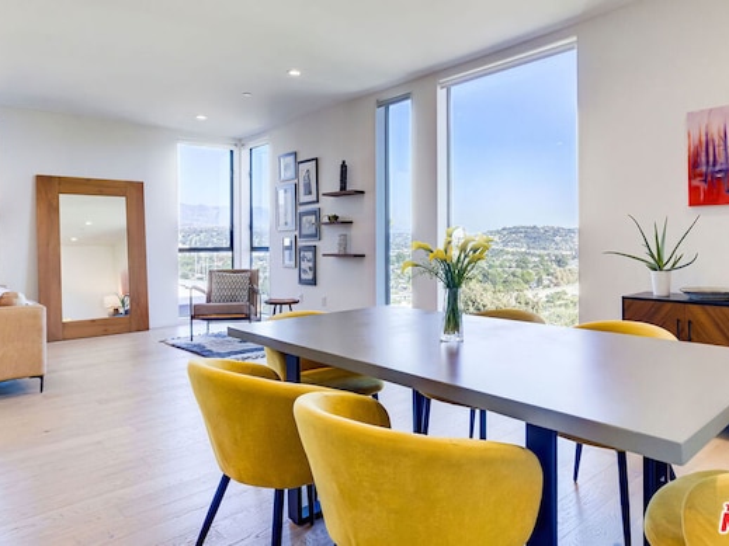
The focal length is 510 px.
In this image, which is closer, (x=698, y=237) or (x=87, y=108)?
(x=698, y=237)

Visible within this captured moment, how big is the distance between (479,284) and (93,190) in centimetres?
510

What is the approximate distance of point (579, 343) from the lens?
1771 mm

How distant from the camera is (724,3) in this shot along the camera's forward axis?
3.35 meters

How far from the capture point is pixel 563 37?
13.4 ft

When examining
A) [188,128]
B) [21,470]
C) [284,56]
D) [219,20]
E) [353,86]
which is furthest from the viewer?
[188,128]

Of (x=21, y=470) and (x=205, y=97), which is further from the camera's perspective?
(x=205, y=97)

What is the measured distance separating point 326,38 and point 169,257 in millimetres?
4308

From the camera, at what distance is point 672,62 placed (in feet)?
11.7

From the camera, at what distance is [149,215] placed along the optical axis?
23.0 ft

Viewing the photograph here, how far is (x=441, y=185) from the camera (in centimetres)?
507

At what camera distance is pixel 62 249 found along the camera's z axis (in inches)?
246

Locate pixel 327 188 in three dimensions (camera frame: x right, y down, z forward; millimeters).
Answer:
(-465, -1054, 6327)

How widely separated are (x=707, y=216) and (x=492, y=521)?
323 centimetres

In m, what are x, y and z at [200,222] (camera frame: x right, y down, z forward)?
(-2.52, -0.77, 7.62)

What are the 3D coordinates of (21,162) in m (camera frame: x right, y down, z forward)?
(-4.22, -1.37, 5.98)

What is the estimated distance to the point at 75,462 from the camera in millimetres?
2563

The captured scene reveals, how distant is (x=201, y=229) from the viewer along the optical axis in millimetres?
7636

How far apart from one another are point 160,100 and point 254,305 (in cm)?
268

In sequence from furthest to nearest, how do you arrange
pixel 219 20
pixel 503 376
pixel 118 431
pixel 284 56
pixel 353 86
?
pixel 353 86 > pixel 284 56 > pixel 219 20 > pixel 118 431 > pixel 503 376

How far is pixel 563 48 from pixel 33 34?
4.22 metres

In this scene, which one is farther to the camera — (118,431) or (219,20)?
(219,20)

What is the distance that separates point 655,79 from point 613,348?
9.19 ft
